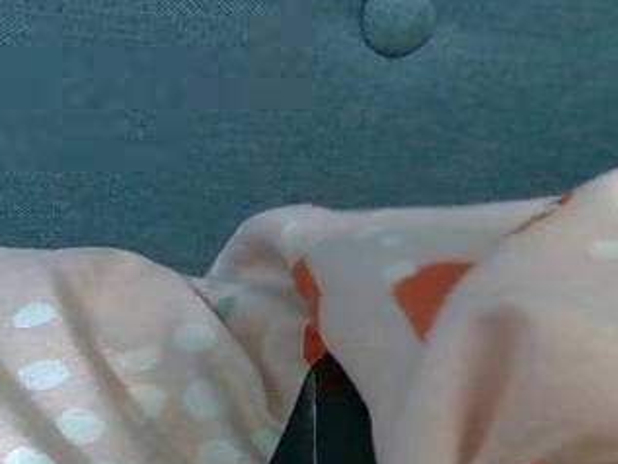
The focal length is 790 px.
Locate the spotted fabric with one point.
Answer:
(605,383)

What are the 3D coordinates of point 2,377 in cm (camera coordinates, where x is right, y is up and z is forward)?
(-3.9, -1.9, 10.1)

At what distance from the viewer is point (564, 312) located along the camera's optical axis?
0.07m

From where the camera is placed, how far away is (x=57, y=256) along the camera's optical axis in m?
0.13

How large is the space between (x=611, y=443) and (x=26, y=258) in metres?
0.10

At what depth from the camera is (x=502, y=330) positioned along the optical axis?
6.9 centimetres

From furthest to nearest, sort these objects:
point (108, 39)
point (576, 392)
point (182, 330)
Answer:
point (108, 39), point (182, 330), point (576, 392)

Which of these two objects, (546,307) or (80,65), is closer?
(546,307)

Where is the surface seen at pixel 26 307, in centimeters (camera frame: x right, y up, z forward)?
(-4.1, -1.1, 11.6)

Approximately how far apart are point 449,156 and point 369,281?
0.821ft

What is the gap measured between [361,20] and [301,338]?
0.20 m

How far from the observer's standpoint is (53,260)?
129mm

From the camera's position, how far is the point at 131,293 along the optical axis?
5.06 inches

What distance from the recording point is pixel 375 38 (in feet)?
0.95

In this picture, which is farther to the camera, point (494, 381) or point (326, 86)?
point (326, 86)

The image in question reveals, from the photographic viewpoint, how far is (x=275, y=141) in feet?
1.00

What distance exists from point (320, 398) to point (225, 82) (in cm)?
22.0

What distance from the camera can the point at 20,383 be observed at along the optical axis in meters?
0.10
